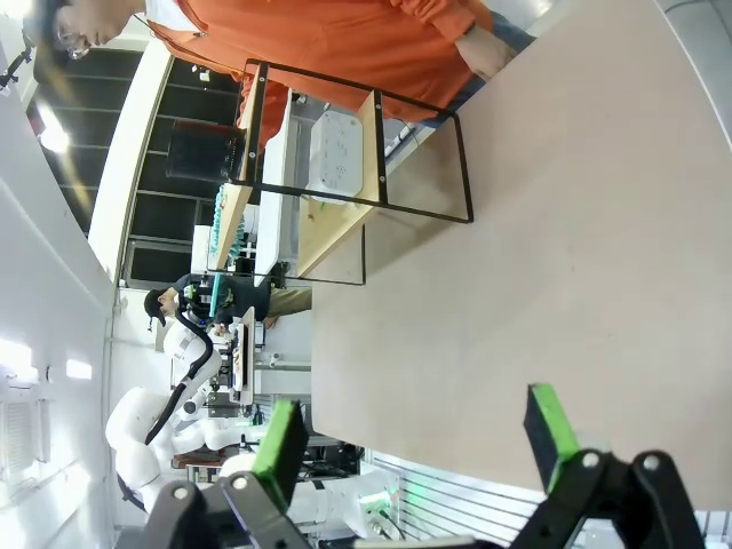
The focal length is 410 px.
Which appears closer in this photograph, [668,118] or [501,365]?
[668,118]

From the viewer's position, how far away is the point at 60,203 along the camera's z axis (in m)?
2.720

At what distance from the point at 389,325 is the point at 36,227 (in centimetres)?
295.7

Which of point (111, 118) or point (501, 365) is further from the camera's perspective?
point (111, 118)

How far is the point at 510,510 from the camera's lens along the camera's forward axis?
0.637m

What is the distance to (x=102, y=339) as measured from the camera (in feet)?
14.389

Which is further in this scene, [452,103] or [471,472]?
[452,103]

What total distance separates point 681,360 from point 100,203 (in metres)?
5.844

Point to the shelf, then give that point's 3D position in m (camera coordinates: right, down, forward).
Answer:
[370,172], at (0.004, -0.160, 0.583)

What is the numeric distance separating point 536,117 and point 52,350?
3843 millimetres

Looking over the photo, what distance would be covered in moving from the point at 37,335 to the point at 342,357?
294.0 cm

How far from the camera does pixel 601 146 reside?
39.9cm

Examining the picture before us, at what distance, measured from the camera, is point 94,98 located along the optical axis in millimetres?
4579

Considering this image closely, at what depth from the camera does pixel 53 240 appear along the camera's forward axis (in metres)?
2.693

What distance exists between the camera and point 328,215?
739 mm

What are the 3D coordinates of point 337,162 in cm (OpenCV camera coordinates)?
(-4.3, -17.8, 59.5)

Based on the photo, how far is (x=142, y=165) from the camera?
15.979ft

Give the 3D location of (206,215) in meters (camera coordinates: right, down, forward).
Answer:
(-2.217, -0.922, 5.353)
